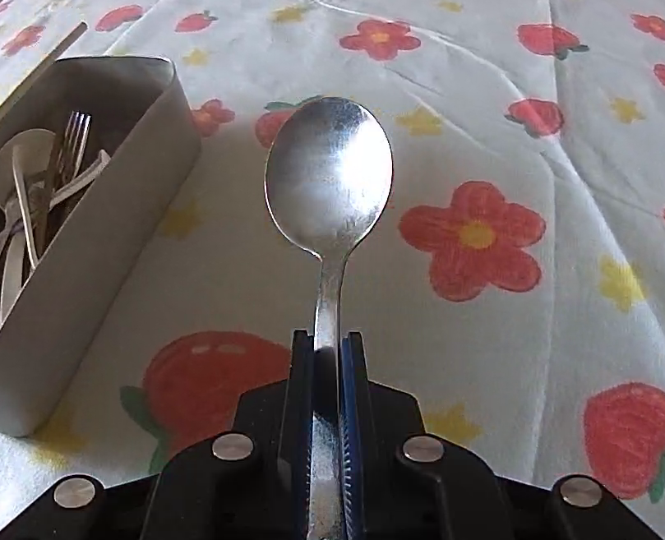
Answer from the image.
### How far back from the lens is pixel x=385, y=194 in cm? Roughly is fine. Use a full sentence.
Along the camera's viewing axis, pixel x=385, y=194 is 15 centimeters out.

### Camera-to-pixel x=266, y=440 range in cm? Roughly is fine. Use a full sentence.
The camera is separated from pixel x=266, y=440 by 9 centimeters.

### Tell me which of pixel x=358, y=457 and pixel x=90, y=379 is more distant from the lens. Use a full sentence.
For pixel x=358, y=457 versus pixel x=90, y=379, the deeper object is pixel x=90, y=379.

### I need to know which of pixel x=408, y=268 and pixel x=452, y=463 is farther from the camera. Use a full sentence.
Comparing pixel x=408, y=268 with pixel x=452, y=463, the object at greater depth is pixel x=408, y=268.

### For this image, determine the depth of pixel x=353, y=325. Use cm. Roughly is fine. Use a full sentence.
The range from the camera to pixel x=353, y=325 is 21 centimeters.

### Between pixel x=90, y=379 and pixel x=385, y=194, how far is it in cm? Roughly is fine. Use a full sentence.
Pixel x=90, y=379 lies at a distance from pixel x=385, y=194 of about 16 centimeters.

